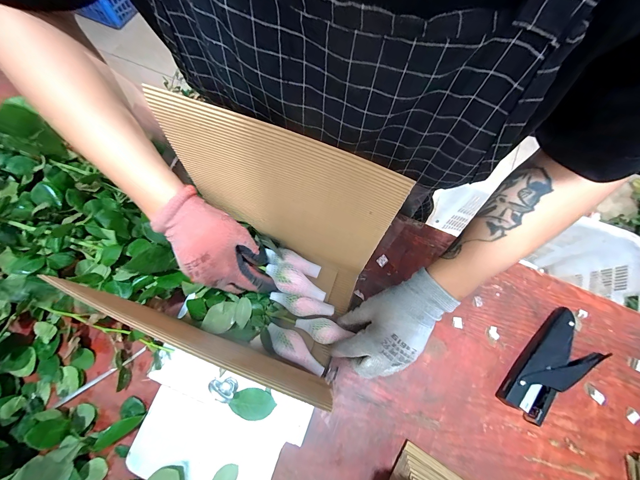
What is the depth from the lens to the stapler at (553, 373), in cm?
36.2
